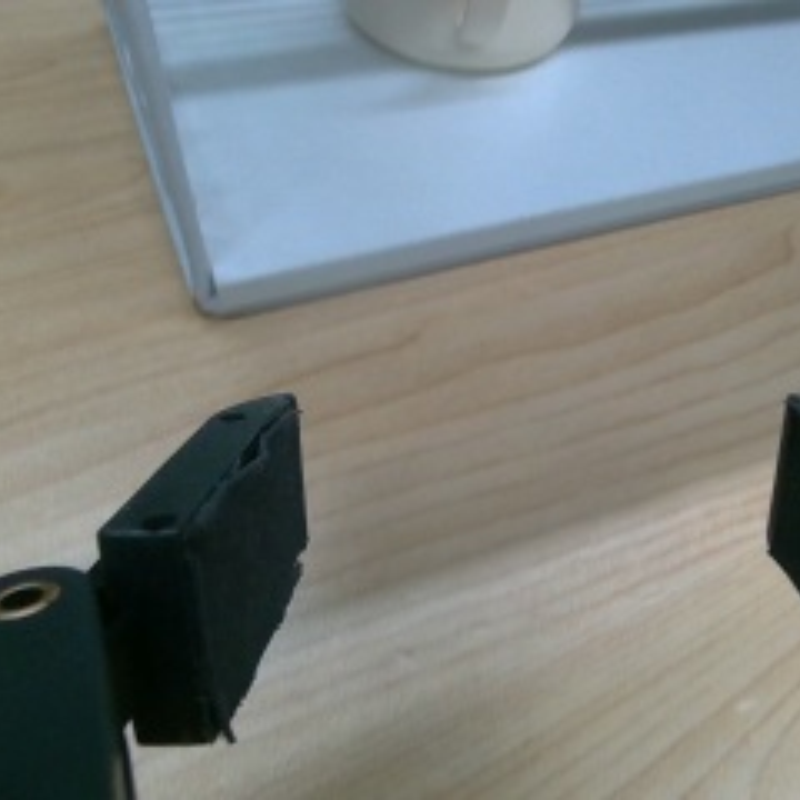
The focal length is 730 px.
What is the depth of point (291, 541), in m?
0.096
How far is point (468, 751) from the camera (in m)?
0.137
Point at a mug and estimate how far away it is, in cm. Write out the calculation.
Pixel: (458, 35)
Opposite edges: (368, 35), (565, 35)
Apparent size = 565 − 368 = 197 px
Actual size ≈ 6.7 cm
Depth = focal length × actual size / apparent size = 730 × 6.7 / 197 = 24.8 cm
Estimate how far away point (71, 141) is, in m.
0.223
